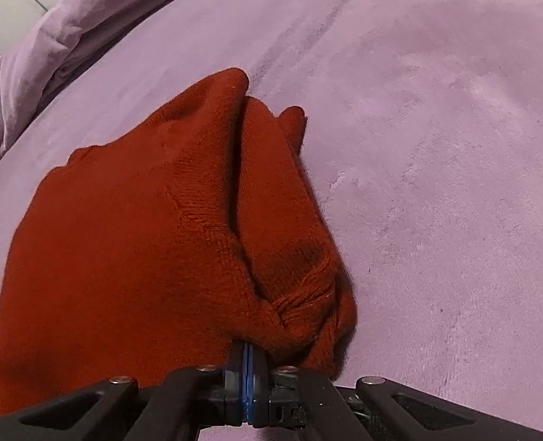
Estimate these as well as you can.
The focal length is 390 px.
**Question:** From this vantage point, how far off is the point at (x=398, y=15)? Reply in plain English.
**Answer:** I'd estimate 254 mm.

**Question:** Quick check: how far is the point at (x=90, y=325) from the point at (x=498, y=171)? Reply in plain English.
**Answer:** Looks like 196 mm.

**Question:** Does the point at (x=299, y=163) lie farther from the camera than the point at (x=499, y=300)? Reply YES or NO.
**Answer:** YES

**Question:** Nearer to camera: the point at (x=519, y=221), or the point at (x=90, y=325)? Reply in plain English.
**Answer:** The point at (x=519, y=221) is the nearer one.

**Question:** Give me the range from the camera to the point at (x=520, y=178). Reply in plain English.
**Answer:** 138 mm, roughly.

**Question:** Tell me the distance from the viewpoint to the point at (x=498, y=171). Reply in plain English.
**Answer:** It's about 146 mm away.

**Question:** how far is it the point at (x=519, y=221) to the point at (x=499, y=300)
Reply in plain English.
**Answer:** Around 34 mm.

